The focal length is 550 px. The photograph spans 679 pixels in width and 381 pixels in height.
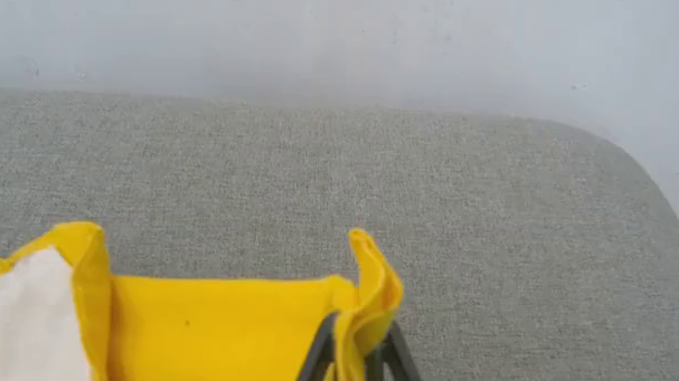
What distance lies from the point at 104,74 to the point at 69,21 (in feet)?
0.15

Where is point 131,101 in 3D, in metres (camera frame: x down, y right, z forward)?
(-0.055, -0.130, 0.358)

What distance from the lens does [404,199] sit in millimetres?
306

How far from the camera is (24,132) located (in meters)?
0.32

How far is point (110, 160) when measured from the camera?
302 mm

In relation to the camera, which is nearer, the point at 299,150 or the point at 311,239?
the point at 311,239

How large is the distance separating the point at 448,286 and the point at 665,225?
0.17m

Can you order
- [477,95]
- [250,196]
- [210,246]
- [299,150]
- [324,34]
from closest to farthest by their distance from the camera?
[210,246]
[250,196]
[299,150]
[324,34]
[477,95]

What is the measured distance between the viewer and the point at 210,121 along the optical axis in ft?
1.13

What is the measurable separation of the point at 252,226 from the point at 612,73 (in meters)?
0.34

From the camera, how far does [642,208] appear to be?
0.34 metres

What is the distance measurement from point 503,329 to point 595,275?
0.236ft

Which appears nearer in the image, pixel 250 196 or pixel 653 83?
pixel 250 196

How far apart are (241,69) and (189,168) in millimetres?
172

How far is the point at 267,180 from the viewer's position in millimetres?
304

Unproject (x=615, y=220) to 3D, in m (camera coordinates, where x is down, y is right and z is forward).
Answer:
(0.018, 0.164, 0.324)

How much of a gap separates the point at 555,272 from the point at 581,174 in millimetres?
93

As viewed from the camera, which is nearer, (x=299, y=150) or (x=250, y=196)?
(x=250, y=196)

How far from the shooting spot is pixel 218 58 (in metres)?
0.45

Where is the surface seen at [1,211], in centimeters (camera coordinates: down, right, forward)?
(1.0, -16.0, 26.6)

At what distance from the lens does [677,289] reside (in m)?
0.29

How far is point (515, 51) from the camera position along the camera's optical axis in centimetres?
44.4

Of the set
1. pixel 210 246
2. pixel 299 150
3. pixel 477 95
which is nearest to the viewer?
pixel 210 246
